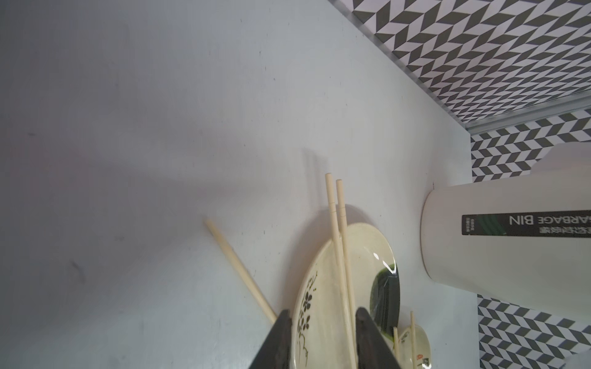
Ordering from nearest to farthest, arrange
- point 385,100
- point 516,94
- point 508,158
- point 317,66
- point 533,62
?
point 317,66 → point 385,100 → point 533,62 → point 516,94 → point 508,158

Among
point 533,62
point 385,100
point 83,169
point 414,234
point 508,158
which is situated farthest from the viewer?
point 508,158

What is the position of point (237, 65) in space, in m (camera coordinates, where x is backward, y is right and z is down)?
(-0.152, -0.056, -0.092)

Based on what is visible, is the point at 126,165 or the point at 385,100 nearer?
the point at 126,165

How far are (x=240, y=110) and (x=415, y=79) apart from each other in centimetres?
36.6

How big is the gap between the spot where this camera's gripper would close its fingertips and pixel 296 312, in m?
0.075

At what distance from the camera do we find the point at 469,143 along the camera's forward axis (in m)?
0.629

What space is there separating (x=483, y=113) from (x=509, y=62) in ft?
0.679

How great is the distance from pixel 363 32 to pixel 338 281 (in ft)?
0.969

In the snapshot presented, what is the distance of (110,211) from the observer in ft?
0.332

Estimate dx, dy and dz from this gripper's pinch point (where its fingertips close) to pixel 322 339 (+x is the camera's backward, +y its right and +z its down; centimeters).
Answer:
(-8.9, 0.7, 6.7)

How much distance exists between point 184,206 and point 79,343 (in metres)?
0.069

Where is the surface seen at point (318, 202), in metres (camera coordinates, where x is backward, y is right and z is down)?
(-0.196, 0.005, 0.004)

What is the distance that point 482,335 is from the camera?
59.9cm

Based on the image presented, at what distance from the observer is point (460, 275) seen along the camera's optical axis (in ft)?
0.999

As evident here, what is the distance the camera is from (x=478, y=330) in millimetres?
588

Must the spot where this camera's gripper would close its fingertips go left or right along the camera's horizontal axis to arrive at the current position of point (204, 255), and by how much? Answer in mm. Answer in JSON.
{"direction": "left", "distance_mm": 68}

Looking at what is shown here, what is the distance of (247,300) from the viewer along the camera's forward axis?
14.4 cm

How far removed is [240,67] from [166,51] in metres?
0.047

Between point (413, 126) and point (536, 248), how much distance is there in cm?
22.9

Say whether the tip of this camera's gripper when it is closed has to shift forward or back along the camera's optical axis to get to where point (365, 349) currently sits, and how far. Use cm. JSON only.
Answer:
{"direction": "back", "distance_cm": 2.6}

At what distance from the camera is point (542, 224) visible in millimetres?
232

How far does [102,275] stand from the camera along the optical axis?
0.321 feet

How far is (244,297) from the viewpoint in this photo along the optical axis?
5.61 inches

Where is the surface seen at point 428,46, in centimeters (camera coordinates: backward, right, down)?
(-31.4, 17.4, -21.7)

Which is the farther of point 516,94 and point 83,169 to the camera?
point 516,94

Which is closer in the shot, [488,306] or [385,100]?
[385,100]
